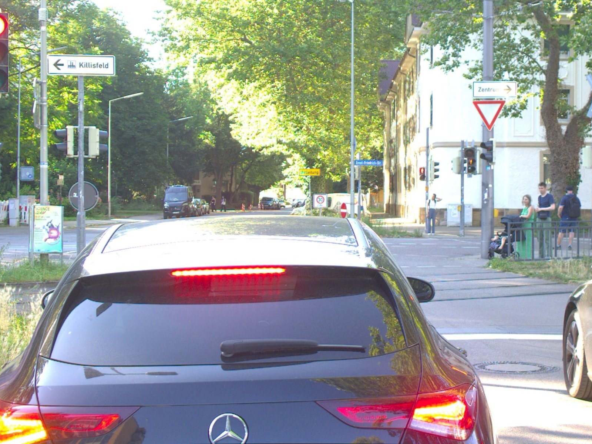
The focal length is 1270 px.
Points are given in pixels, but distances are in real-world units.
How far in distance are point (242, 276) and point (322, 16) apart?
196 feet

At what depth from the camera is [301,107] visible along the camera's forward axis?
69.4m

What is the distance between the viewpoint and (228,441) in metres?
3.56

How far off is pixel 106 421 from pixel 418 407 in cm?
90

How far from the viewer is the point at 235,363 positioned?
12.3 ft

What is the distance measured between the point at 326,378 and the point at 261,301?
44 cm

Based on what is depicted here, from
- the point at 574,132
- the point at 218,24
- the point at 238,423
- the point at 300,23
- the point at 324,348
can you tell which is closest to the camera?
the point at 238,423

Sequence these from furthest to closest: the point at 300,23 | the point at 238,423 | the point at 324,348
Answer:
the point at 300,23 → the point at 324,348 → the point at 238,423

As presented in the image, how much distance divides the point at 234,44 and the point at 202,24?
201 centimetres

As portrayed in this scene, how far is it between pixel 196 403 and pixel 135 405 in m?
0.19

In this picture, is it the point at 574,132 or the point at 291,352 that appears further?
the point at 574,132

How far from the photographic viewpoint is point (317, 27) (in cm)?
6393

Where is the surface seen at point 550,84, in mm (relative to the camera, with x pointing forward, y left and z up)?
(47970, -9605, 5181)

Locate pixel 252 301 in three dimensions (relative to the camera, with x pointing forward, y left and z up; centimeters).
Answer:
(410, 14, -26)

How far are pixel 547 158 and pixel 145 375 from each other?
183 ft

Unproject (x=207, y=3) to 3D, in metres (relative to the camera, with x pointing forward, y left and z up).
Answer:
(72.41, 5.09, 12.40)

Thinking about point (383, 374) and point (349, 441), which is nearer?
point (349, 441)

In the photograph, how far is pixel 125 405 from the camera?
3.67 meters

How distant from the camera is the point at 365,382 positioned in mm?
3763

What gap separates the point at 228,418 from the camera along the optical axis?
12.0ft

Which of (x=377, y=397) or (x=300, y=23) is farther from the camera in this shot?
(x=300, y=23)

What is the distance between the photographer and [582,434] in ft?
26.2

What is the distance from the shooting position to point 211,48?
66129mm
